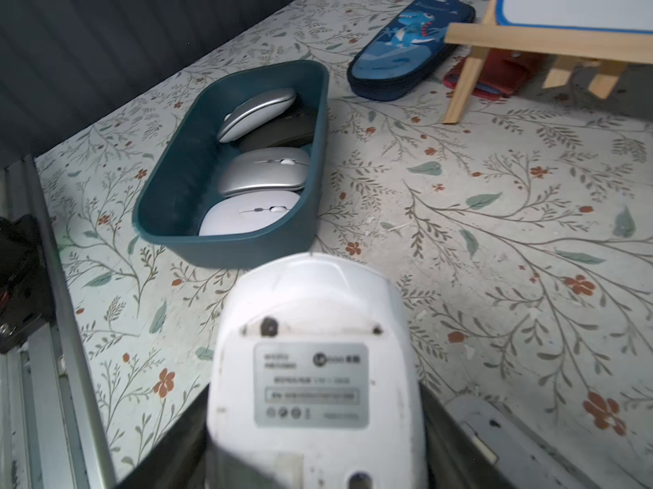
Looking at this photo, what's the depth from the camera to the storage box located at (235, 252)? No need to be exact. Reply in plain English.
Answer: Seen from the camera, the storage box located at (235, 252) lies at a depth of 21 centimetres.
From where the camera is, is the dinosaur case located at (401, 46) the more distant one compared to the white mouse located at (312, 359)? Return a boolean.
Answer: true
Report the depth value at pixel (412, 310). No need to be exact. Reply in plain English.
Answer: The image puts pixel (412, 310) at a depth of 21 centimetres.
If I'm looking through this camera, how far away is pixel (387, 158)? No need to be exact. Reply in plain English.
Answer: Relative to the camera, pixel (387, 158) sits at a depth of 30 centimetres.
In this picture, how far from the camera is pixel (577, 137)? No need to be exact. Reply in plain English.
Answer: Relative to the camera, pixel (577, 137) sits at a depth of 27 centimetres.
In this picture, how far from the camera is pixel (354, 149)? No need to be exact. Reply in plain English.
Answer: The camera depth at pixel (354, 149) is 32 centimetres.
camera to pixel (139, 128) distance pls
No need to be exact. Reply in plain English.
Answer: Judging by eye, pixel (139, 128) is 45 centimetres from the camera.
